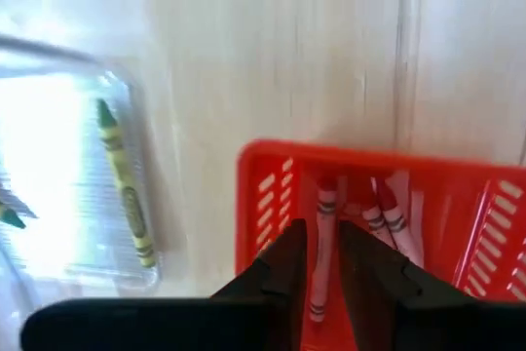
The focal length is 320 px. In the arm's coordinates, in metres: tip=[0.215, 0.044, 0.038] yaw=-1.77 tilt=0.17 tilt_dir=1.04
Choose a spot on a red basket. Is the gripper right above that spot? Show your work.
Red basket: at (507, 220)
Spot straight below the gripper: (330, 195)
Gap right in the picture ≈ 0.078 m
Gap up in the picture ≈ -0.009 m
Picture right, in the arm's axes = (cos(yaw), sin(yaw)) = (cos(-1.77), sin(-1.77)) = (-0.198, -0.980)
Picture up, in the arm's axes = (-sin(yaw), cos(yaw)) = (0.980, -0.198)
Move = gap right × picture right + gap up × picture up = 0.078 × (-0.198, -0.980) + (-0.009) × (0.980, -0.198) = (-0.024, -0.075) m
Target = tip + move = (0.215, 0.044) + (-0.024, -0.075) = (0.191, -0.031) m
Distance to move = √((-0.024)² + (-0.075)²) = 0.079 m
Lined up (within 0.02 m)? 0.079 ≥ 0.02, so no
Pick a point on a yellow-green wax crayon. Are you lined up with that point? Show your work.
Yellow-green wax crayon: at (108, 123)
Spot straight below the gripper: (330, 195)
Gap right in the picture ≈ -0.109 m
Gap up in the picture ≈ 0.032 m
Picture right, in the arm's axes = (cos(yaw), sin(yaw)) = (cos(-1.77), sin(-1.77)) = (-0.198, -0.980)
Picture up, in the arm's axes = (-sin(yaw), cos(yaw)) = (0.980, -0.198)
Move = gap right × picture right + gap up × picture up = -0.109 × (-0.198, -0.980) + 0.032 × (0.980, -0.198) = (0.053, 0.100) m
Target = tip + move = (0.215, 0.044) + (0.053, 0.100) = (0.268, 0.144) m
Distance to move = √(0.053² + 0.100²) = 0.113 m
Lined up (within 0.02 m)? 0.113 ≥ 0.02, so no
